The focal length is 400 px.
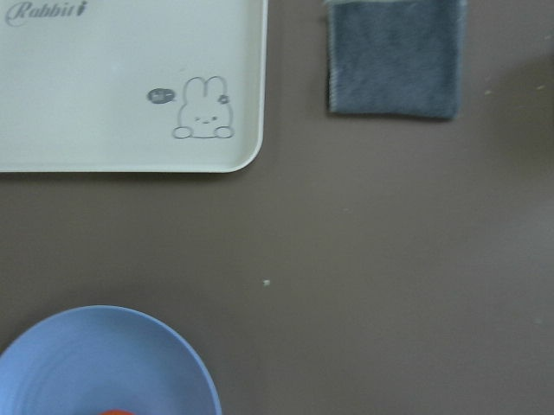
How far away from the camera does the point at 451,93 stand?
1.318 ft

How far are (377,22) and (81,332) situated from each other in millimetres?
416

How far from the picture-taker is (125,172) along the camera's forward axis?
1.335 feet

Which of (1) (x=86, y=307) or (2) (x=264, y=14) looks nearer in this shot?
(1) (x=86, y=307)

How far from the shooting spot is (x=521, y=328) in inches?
15.06

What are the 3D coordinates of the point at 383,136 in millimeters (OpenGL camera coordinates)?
(107, 71, -405)

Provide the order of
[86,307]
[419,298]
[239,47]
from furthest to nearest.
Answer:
[239,47], [419,298], [86,307]

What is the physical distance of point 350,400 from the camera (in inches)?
14.82

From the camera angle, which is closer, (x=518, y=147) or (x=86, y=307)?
(x=86, y=307)

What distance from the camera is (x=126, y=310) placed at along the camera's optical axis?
358 millimetres

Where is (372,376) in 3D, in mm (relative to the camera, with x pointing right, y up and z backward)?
(89, -161, -378)

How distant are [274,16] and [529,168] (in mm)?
300

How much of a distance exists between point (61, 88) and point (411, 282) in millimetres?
406

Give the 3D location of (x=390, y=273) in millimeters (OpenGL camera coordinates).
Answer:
(110, -66, -390)

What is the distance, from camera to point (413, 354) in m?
0.380

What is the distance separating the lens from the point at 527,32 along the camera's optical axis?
16.03 inches

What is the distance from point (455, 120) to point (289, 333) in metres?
0.270

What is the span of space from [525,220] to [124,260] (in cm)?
39.9

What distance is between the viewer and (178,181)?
0.406 metres

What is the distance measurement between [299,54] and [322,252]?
0.204 m

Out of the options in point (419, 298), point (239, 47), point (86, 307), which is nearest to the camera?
point (86, 307)

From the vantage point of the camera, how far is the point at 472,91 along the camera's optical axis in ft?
1.333

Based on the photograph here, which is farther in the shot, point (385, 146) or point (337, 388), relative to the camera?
point (385, 146)
